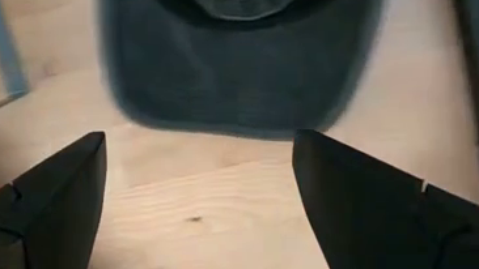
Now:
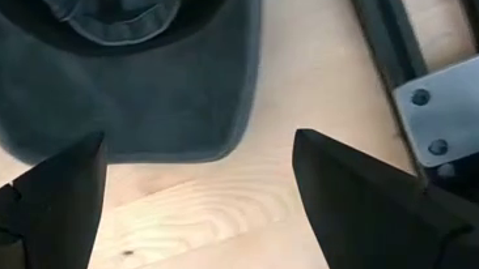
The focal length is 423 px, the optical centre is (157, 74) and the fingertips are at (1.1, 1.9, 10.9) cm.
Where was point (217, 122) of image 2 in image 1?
[309, 104]
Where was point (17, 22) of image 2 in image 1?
out of view
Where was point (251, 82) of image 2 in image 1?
[358, 69]
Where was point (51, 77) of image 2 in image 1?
[163, 41]
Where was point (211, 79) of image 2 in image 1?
[312, 63]
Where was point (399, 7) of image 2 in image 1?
out of view
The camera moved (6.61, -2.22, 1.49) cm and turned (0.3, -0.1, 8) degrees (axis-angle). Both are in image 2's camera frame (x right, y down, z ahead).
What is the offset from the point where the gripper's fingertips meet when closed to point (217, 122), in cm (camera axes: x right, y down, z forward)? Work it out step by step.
Same point in image 1: (309, 104)
Lens distortion: small
With the camera's turn undone = (309, 104) rotated by (-0.3, 0.1, -8) degrees = (313, 85)
Shift in x = 313 − 217 = 96 px
Pixels from centre = 313 − 157 = 156 px
Depth = (focal length × move right − pixels from centre × move ahead) ÷ shift = (423 × 6.61 − 156 × 1.49) ÷ 96 = (2796.03 − 232.44) ÷ 96 = 2563.59 ÷ 96 = 26.7 cm
Right of the camera = (x − centre x) × depth ÷ focal length = (217 − 157) × 26.7 ÷ 423 = 3.8 cm
Down from the camera = (y − centre y) × depth ÷ focal length = (122 − 74) × 26.7 ÷ 423 = 3.0 cm
From the fingertips = (right, down, depth) − fingertips = (3.8, 3.0, 26.7) − (1.1, 1.9, 10.9) = (2.7, 1.1, 15.8) cm
Between the fingers? no
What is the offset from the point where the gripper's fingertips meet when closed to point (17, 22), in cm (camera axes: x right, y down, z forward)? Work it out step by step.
Same point in image 1: out of view, so can't triangulate
Estimated depth ≈ 23.9 cm
Right of the camera = (x − centre x) × depth ÷ focal length = (17 − 157) × 23.9 ÷ 423 = -7.9 cm
Down from the camera = (y − centre y) × depth ÷ focal length = (22 − 74) × 23.9 ÷ 423 = -2.9 cm
From the fingertips = (right, down, depth) − fingertips = (-7.9, -2.9, 23.9) − (1.1, 1.9, 10.9) = (-9.0, -4.8, 13.0) cm
Between the fingers? no
